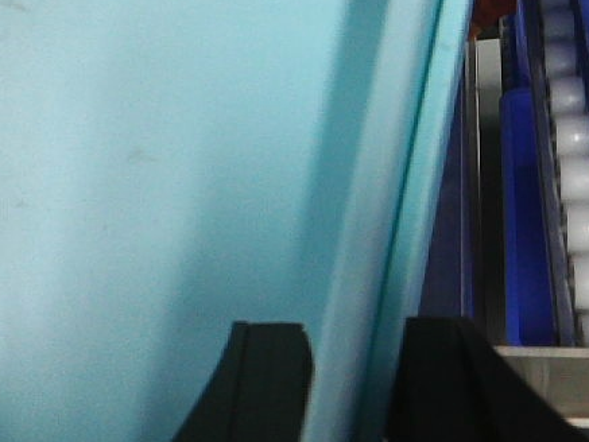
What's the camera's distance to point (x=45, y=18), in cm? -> 19.7 cm
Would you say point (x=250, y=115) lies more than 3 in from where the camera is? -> yep
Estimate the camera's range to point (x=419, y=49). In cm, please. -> 12.6 cm
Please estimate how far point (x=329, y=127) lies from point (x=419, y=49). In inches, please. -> 2.2 in
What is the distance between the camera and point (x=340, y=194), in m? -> 0.181 m
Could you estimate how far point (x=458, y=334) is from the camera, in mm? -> 104 mm
